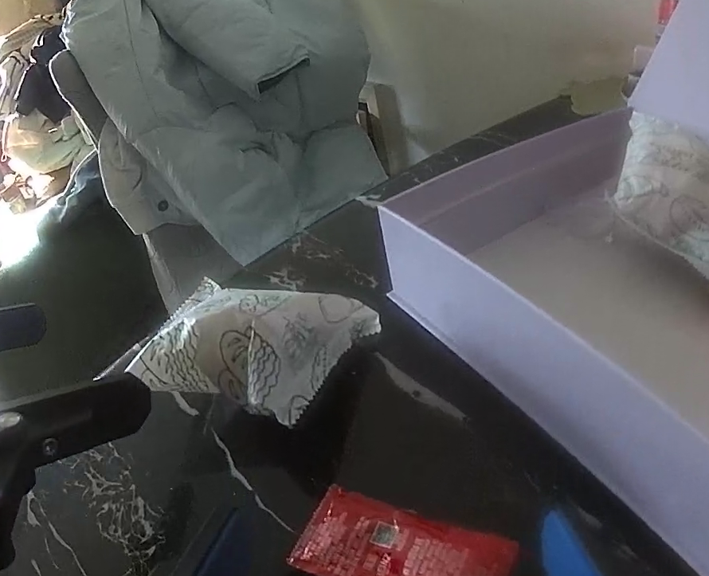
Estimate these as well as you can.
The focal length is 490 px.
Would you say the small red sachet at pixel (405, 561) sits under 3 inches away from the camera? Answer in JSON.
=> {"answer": false}
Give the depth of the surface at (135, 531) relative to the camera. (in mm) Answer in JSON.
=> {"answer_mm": 188}
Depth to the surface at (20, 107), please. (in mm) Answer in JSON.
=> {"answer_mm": 1603}
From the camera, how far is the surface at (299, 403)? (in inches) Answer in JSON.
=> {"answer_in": 7.4}
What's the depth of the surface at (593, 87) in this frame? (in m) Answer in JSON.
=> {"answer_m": 0.483}
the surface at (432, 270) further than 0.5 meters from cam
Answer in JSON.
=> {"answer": false}
